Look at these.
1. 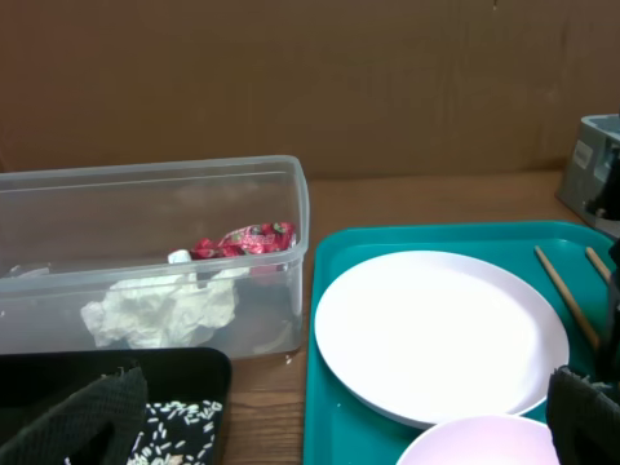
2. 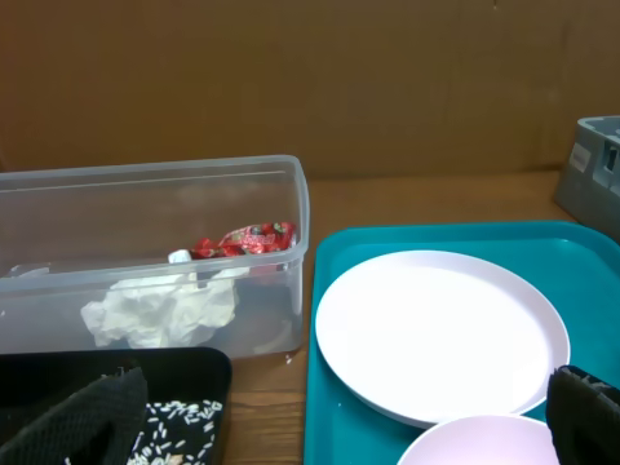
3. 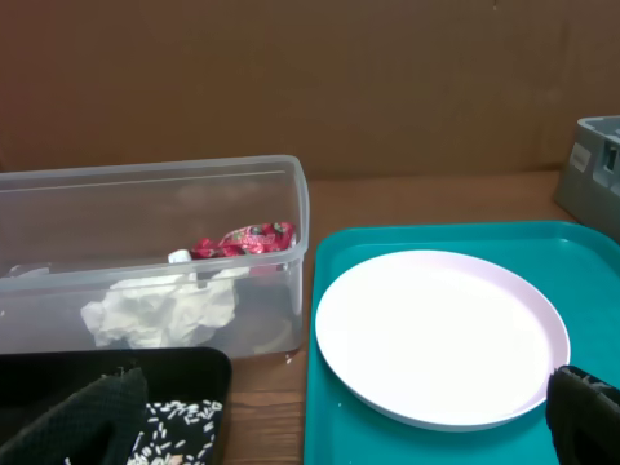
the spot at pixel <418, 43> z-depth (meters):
0.520
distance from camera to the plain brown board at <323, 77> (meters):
0.551
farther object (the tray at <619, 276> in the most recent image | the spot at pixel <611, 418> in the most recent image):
tray at <619, 276> in the most recent image
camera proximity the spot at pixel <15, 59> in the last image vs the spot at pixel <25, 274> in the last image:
spot at pixel <25, 274> in the last image
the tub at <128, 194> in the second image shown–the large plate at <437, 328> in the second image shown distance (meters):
0.321
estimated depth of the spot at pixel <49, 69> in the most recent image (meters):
0.572
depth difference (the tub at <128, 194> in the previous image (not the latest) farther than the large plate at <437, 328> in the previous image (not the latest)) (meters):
0.102
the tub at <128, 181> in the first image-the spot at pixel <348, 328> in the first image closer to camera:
spot at pixel <348, 328> in the first image
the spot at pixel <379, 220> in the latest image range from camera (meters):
0.509
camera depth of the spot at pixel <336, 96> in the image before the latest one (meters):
0.562
